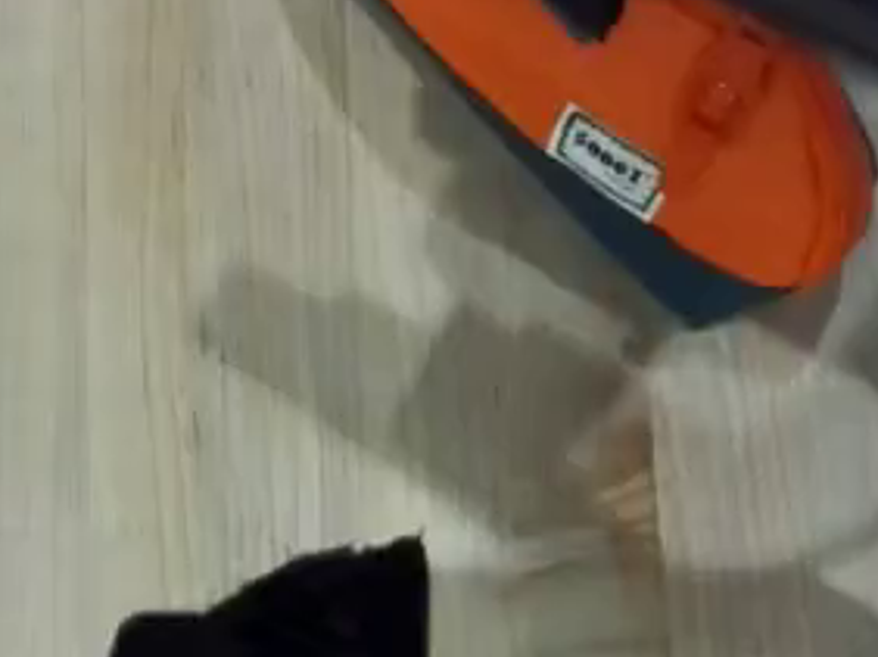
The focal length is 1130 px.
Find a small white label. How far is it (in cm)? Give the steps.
Pixel: (599, 157)
Edge pixels: (554, 126), (662, 199)
Span in the image = sqrt((662 - 554)^2 + (199 - 126)^2) = 130 px
Real span ≈ 3.8 cm
Distance from the camera = focal length * real span / span in the image = 1130 * 3.8 / 130 = 33.0 cm
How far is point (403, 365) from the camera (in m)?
0.365
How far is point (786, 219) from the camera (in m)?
0.303
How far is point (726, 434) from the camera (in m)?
0.352
